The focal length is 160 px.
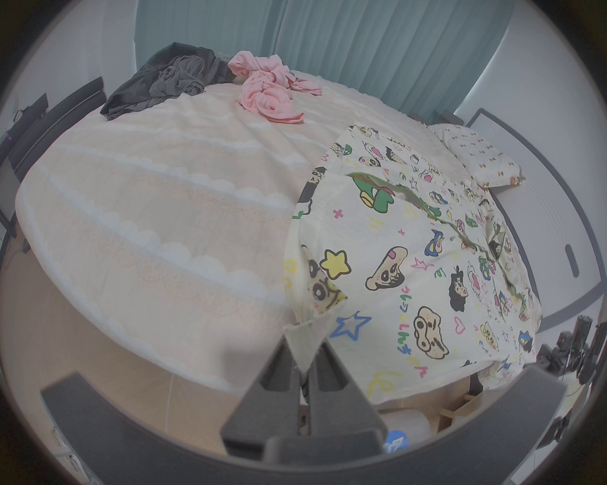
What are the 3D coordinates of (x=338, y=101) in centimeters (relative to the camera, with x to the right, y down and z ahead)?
(11.8, -46.6, 43.1)

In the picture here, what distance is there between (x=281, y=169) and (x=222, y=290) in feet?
0.451

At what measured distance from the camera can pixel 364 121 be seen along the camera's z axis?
1.227 feet

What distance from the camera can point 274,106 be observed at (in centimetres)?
25.4

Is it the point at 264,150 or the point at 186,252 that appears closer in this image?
the point at 186,252

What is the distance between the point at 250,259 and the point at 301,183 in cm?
9.6

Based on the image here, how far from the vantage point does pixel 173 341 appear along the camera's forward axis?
0.263 ft

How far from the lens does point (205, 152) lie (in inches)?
6.49

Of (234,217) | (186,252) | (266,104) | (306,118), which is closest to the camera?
(186,252)

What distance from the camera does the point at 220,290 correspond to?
0.330 ft

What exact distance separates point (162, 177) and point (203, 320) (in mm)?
148

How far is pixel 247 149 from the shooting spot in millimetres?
180

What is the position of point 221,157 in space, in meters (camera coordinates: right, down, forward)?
(-0.094, -0.100, 0.165)

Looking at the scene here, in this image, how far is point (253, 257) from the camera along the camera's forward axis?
0.384ft

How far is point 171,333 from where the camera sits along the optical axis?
0.267ft

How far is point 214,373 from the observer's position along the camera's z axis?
0.264ft

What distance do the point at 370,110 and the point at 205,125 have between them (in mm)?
624

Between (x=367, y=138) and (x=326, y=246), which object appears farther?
(x=367, y=138)

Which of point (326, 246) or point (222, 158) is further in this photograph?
point (222, 158)

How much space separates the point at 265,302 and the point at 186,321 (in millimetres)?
55

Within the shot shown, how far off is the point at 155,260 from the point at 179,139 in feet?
0.595

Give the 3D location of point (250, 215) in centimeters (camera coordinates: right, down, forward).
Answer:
(-4.4, -2.3, 13.4)

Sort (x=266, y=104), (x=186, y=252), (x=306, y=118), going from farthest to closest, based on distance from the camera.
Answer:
(x=306, y=118) > (x=266, y=104) > (x=186, y=252)
